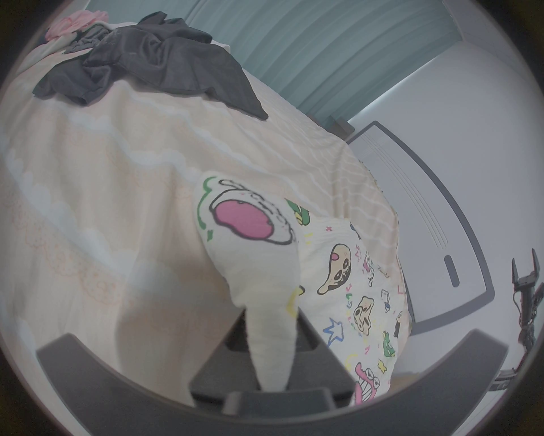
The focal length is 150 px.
How far does the camera sit from pixel (198, 170) in cm?
11.7 centimeters from the camera.
How far does the camera sit from pixel (295, 162) in cm?
28.1 centimeters.
Would you say pixel (300, 174) or pixel (197, 279) is farther from the camera?
Probably pixel (300, 174).
I need to know: is pixel (401, 158) over 50 centimeters from the camera? Answer yes or no.
yes
Compute the norm of the vector from pixel (401, 158) to pixel (198, 170). Report lengths in cm.
That's roughly 118.1 centimeters.
